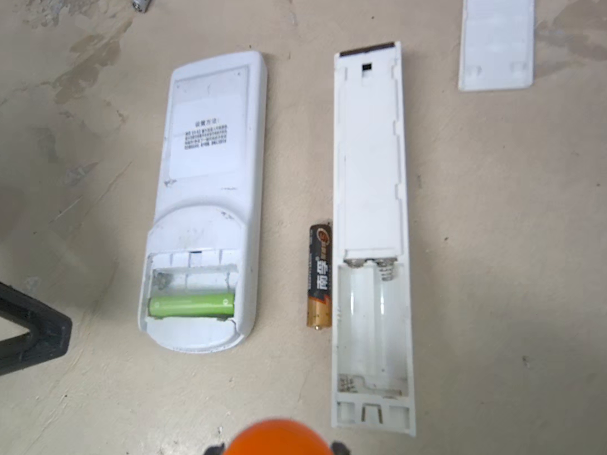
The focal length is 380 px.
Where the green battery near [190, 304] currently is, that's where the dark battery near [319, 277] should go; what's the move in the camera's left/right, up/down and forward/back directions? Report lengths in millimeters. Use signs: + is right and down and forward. [-58, 12, 10]
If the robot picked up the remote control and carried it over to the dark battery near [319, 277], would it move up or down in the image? down
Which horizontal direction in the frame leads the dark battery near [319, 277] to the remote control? left
